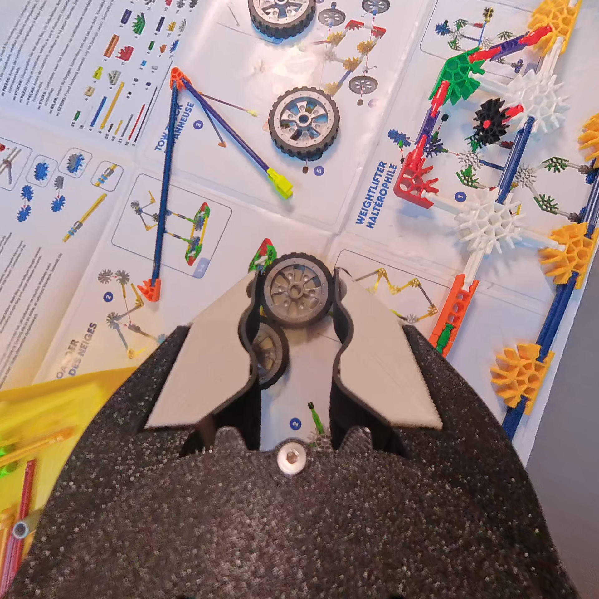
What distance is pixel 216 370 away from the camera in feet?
0.250

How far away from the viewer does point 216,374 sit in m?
0.075

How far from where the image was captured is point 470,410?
2.60 inches

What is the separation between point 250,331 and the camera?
0.335 ft

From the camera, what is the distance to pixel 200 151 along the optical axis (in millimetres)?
167

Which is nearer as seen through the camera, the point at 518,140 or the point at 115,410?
the point at 115,410

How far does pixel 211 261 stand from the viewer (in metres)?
0.161

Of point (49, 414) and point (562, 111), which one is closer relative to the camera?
point (49, 414)

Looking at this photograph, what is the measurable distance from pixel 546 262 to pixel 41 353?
1.020 ft

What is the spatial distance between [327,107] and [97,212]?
16.5 centimetres

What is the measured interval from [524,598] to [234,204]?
18.1 centimetres

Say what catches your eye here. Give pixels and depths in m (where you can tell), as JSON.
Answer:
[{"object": "instruction sheet", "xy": [311, 207], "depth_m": 0.160}, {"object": "yellow plastic bin", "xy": [48, 421]}]

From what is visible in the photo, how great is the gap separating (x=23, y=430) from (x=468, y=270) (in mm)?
263

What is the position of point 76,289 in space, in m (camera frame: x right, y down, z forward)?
(-0.144, -0.007, 0.163)

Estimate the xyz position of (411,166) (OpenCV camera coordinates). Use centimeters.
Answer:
(6.3, -7.6, 14.3)

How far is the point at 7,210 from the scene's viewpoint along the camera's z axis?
0.557 ft

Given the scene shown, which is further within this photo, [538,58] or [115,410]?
[538,58]

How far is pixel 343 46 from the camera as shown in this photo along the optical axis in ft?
0.553
